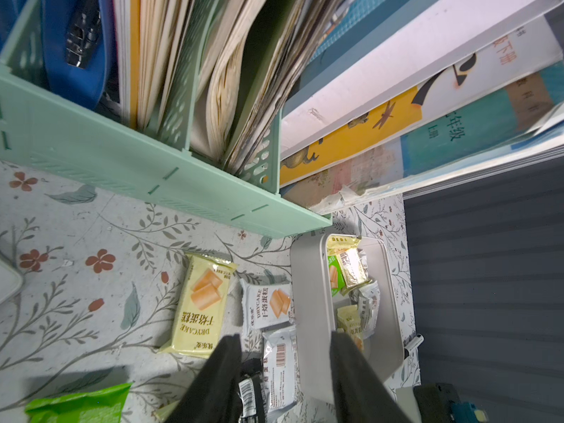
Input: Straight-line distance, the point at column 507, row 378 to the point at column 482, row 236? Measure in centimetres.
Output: Just about 29.3cm.
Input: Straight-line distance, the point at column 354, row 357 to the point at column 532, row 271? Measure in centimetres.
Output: Just about 69.3cm.
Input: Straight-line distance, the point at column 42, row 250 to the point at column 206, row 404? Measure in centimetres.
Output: Just about 17.3cm.
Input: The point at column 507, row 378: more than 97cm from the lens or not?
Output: no
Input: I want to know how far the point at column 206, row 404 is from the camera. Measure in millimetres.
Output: 61mm, roughly.
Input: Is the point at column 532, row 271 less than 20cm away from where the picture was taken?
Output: no
